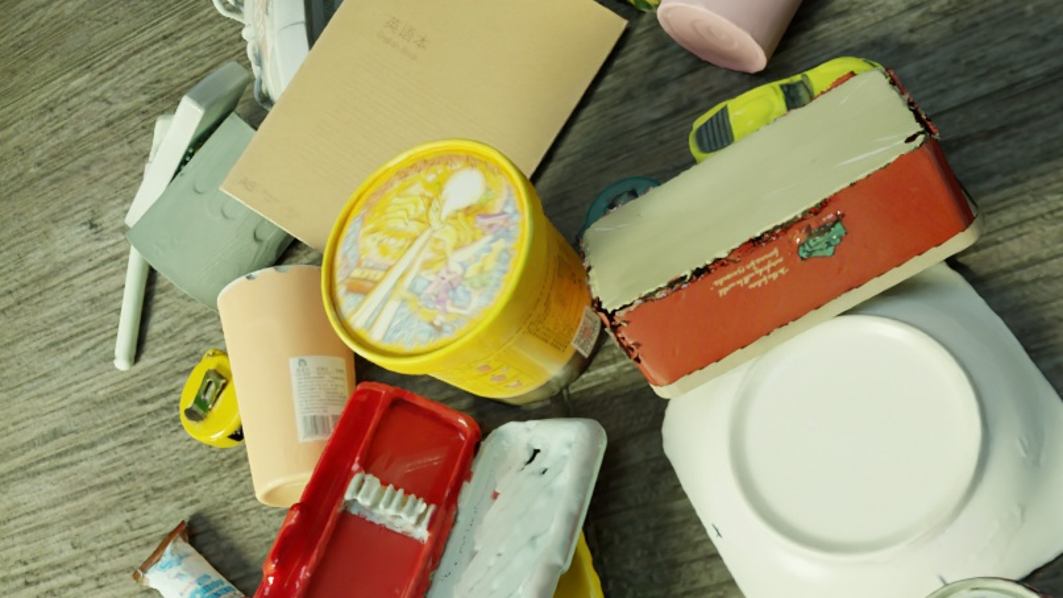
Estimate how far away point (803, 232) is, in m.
0.52
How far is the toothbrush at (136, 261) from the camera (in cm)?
84.0
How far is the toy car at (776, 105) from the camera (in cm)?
61.6
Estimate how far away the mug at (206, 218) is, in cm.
77.6
